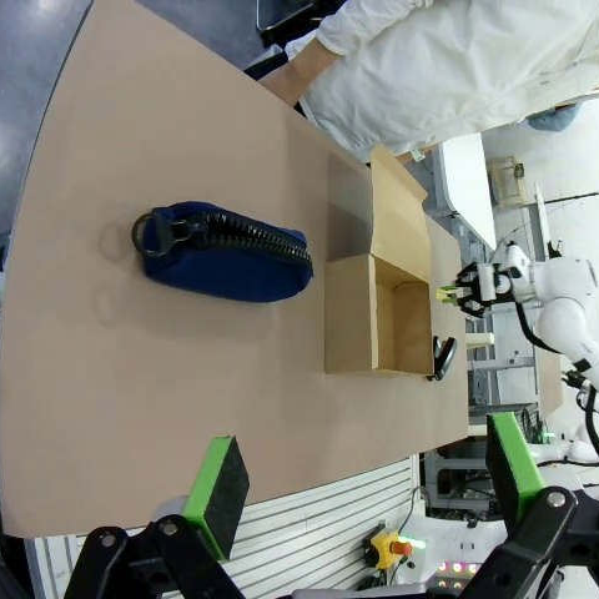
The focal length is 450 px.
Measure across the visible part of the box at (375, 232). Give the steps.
Real span: about 40.8 cm
Endpoints: (374, 149), (379, 371)
Apparent span = sqrt((379 - 374)^2 + (371 - 149)^2) = 222 px
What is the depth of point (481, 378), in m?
3.640
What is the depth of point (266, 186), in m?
0.628
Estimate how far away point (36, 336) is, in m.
0.330
